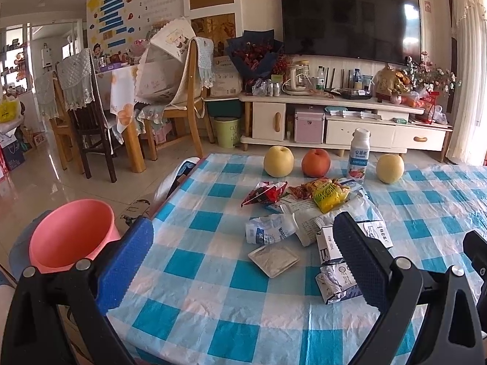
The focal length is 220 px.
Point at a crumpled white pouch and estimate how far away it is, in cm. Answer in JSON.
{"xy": [269, 229], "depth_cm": 37.0}
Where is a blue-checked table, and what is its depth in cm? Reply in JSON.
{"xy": [209, 280], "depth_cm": 30.0}
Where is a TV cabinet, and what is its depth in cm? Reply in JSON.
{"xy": [337, 120], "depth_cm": 148.9}
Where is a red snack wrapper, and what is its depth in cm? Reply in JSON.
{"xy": [264, 192], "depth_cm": 43.9}
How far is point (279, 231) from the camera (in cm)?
36.1
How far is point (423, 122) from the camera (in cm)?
132.9
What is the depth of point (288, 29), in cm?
154.6
